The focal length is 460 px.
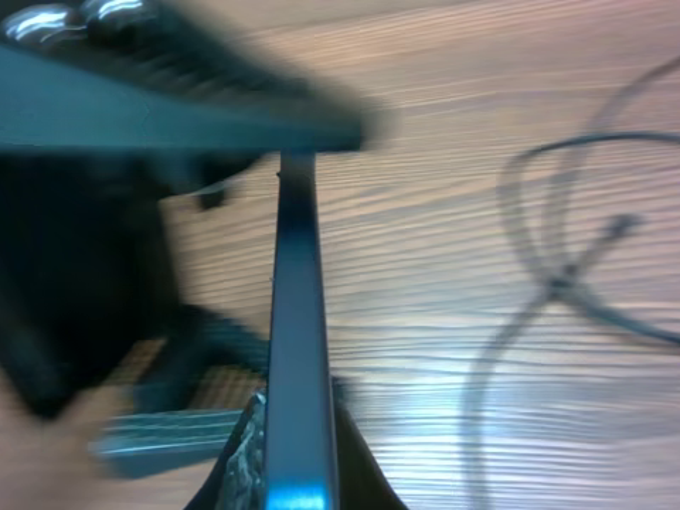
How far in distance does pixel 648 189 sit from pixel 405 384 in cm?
24.9

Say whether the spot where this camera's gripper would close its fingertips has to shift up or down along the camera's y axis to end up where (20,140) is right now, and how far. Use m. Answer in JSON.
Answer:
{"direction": "up", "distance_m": 0.054}

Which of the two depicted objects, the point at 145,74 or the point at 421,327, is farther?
the point at 421,327

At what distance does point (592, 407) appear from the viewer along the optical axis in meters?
0.299

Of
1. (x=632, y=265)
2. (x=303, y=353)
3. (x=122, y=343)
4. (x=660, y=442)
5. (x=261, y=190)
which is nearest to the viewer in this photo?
(x=303, y=353)

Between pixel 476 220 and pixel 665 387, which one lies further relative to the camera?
pixel 476 220

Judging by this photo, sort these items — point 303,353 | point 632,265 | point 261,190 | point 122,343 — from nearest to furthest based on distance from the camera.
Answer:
point 303,353
point 122,343
point 632,265
point 261,190

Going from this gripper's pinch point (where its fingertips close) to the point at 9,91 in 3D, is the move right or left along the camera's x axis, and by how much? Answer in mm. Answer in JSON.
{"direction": "left", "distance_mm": 48}

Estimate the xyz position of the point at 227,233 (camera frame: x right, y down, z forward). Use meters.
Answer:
(-0.099, -0.019, 0.399)

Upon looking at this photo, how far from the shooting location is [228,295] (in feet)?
1.205

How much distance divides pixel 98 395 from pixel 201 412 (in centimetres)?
23.9

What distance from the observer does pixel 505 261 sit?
0.356 meters

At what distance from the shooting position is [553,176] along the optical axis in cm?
39.0

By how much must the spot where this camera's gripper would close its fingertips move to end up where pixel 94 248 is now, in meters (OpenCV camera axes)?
(-0.065, -0.036, 0.034)

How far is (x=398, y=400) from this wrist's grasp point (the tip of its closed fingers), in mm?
231

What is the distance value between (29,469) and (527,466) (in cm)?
33.7

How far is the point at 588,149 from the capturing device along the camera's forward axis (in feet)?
1.315

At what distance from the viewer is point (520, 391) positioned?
0.308 m

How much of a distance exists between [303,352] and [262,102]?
4.3 centimetres

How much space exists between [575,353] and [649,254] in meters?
0.099

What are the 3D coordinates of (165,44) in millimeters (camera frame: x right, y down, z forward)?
(-42, -50, 106)

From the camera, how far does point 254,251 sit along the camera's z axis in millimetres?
385

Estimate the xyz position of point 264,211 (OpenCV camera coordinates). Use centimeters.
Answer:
(-6.8, -3.9, 40.6)

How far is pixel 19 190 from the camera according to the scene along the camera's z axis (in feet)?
0.327

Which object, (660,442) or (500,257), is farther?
(500,257)

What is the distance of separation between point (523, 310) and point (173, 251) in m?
0.259

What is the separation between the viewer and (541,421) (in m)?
0.297
